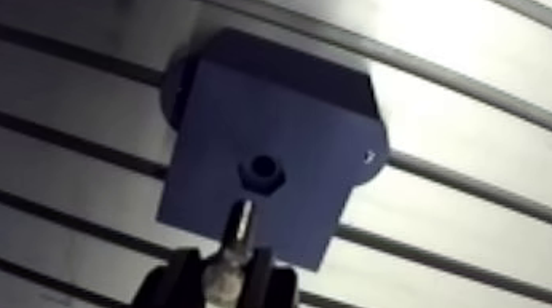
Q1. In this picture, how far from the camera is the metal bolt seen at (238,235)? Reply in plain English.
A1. The distance from the camera to the metal bolt seen at (238,235) is 19.2 cm.

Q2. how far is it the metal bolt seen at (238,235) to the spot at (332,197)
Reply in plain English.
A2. The real-world distance between the metal bolt seen at (238,235) and the spot at (332,197) is approximately 6.6 cm.

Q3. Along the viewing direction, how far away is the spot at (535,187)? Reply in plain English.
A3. The distance between the lens and the spot at (535,187) is 31.3 cm.

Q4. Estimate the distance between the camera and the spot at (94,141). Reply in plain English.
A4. The spot at (94,141) is at a depth of 32.6 cm.

